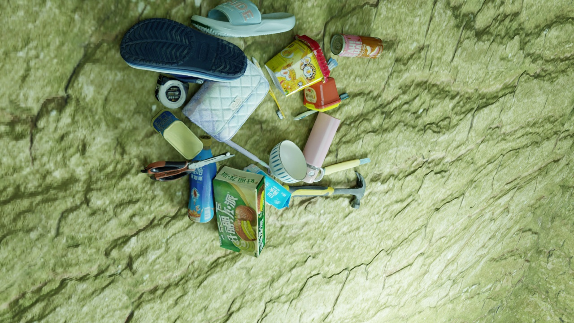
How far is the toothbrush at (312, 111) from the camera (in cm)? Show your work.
Edges: (293, 119), (348, 94)
Real size across the view ≈ 16.7 cm
Apparent size = √((348 - 293)² + (119 - 94)²) = 60 px
Focal length ≈ 410 px
Depth = focal length × real size / apparent size = 410 × 16.7 / 60 = 114.1 cm
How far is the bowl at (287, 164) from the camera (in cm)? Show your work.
Edges: (288, 140), (288, 183)
Real size across the view ≈ 11.6 cm
Apparent size = 183 - 140 = 43 px
Depth = focal length × real size / apparent size = 410 × 11.6 / 43 = 110.6 cm
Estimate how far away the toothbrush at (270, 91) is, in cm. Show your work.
Edges: (252, 57), (282, 118)
Real size across the view ≈ 17.3 cm
Apparent size = √((282 - 252)² + (118 - 57)²) = 68 px
Depth = focal length × real size / apparent size = 410 × 17.3 / 68 = 104.3 cm
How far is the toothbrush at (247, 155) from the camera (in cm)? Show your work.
Edges: (227, 141), (271, 171)
Real size across the view ≈ 14.1 cm
Apparent size = √((271 - 227)² + (171 - 141)²) = 53 px
Depth = focal length × real size / apparent size = 410 × 14.1 / 53 = 109.1 cm
